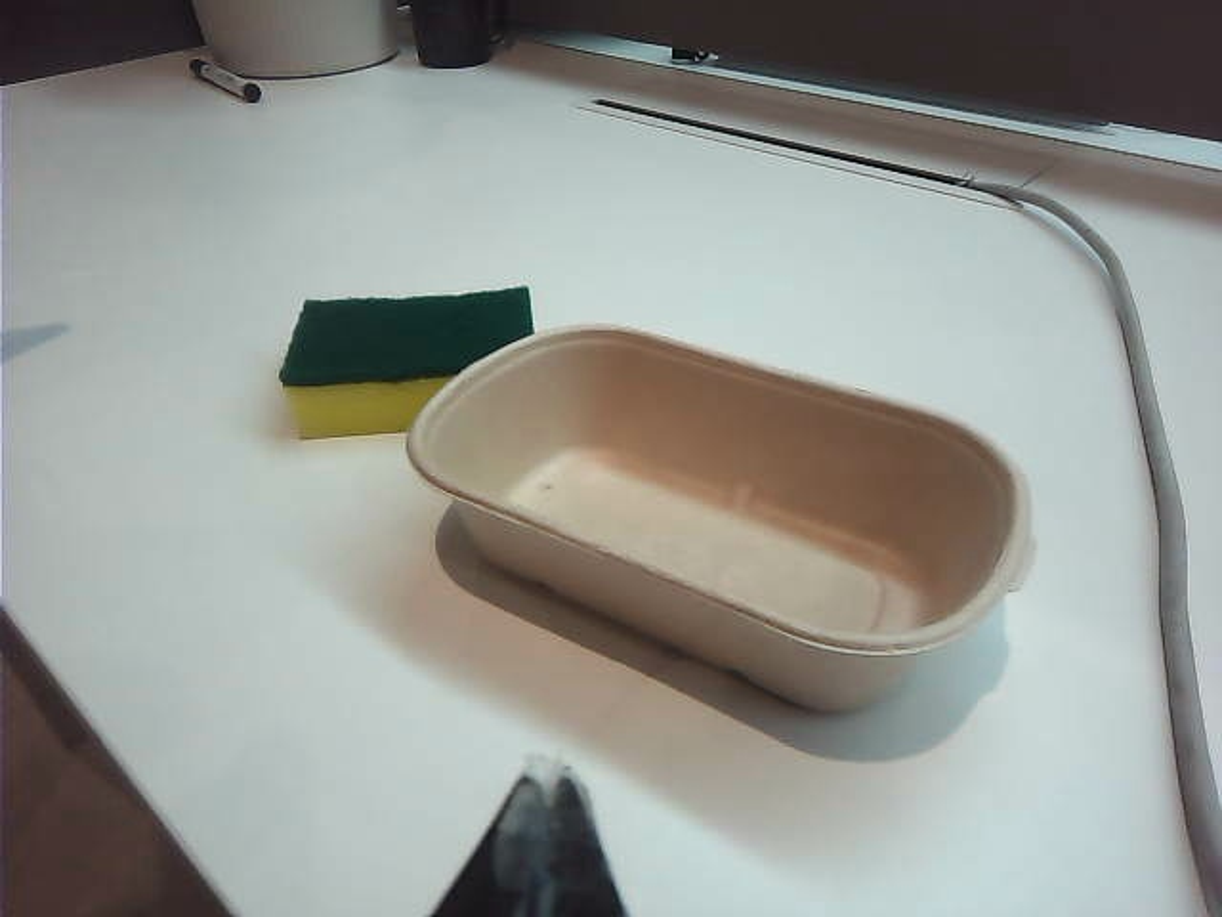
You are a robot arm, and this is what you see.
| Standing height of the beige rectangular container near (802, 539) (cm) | 5.0 |
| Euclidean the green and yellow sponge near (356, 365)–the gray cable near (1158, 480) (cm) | 31.0 |
